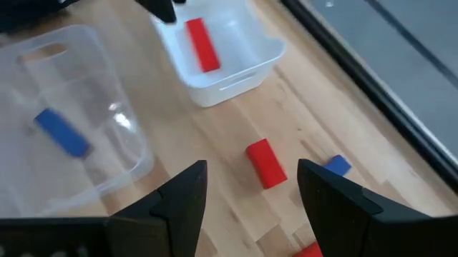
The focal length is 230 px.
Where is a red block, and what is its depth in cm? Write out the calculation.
Position in the image: (261, 155)
Edge pixels: (255, 142), (276, 184)
Size in the image = √((276 − 255)² + (184 − 142)²) = 47 px
Physical size ≈ 5.9 cm
Depth = focal length × physical size ÷ size in the image = 230 × 5.9 ÷ 47 = 28.9 cm
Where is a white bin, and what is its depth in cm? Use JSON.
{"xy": [248, 52], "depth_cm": 38.1}
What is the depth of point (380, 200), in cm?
6.6
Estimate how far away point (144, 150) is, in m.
0.32
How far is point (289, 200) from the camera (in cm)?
31.5
